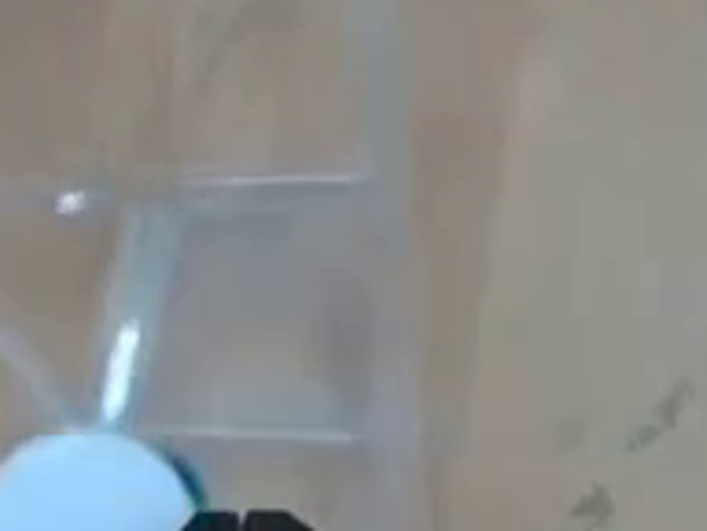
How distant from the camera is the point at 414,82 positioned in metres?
0.249

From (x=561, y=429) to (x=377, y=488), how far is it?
3.2 cm

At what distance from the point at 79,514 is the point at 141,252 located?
137 mm

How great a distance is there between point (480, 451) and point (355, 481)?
0.022 m

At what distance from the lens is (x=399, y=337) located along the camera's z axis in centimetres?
22.1

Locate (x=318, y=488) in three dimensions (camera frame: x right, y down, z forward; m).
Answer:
(-0.007, 0.039, 0.208)

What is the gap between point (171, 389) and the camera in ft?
0.727

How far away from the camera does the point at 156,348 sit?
226mm

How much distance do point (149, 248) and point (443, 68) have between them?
0.069 m

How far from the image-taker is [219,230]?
23.7 centimetres

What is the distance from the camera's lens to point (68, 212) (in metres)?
0.245

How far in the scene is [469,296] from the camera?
22.3 centimetres

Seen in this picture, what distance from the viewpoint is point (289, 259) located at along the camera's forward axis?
0.232m

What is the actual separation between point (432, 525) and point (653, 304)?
0.179 ft

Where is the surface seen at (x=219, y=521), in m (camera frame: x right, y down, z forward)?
(-0.012, 0.022, 0.102)

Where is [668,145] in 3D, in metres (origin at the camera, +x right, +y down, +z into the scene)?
(0.055, -0.021, 0.233)

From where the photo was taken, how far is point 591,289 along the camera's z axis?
0.724 ft
